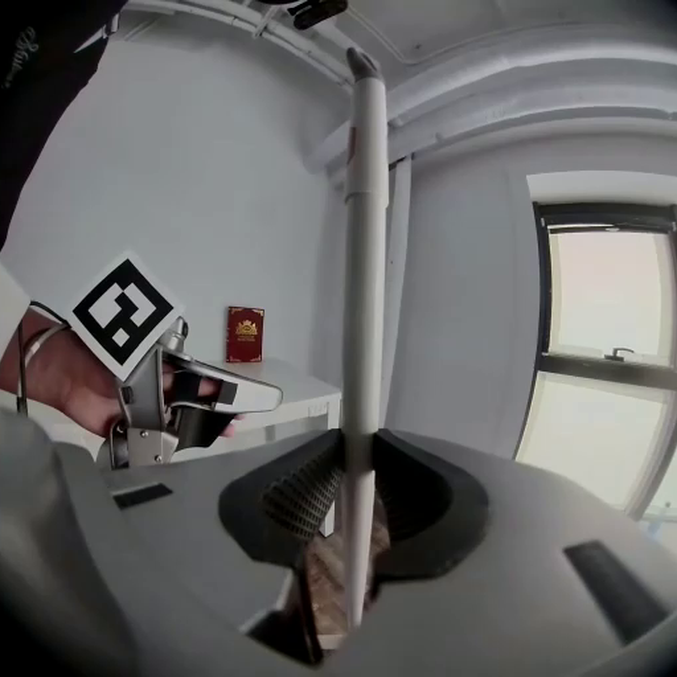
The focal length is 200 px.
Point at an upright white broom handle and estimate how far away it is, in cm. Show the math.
Position in the image: (364, 265)
Edge pixels: (344, 337), (383, 338)
Apparent size = sqrt((383 - 344)^2 + (338 - 337)^2) = 39 px
Actual size ≈ 1.9 cm
Depth = focal length * actual size / apparent size = 200 * 1.9 / 39 = 9.7 cm
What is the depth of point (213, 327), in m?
0.837
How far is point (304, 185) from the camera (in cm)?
106.6
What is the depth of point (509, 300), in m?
0.755
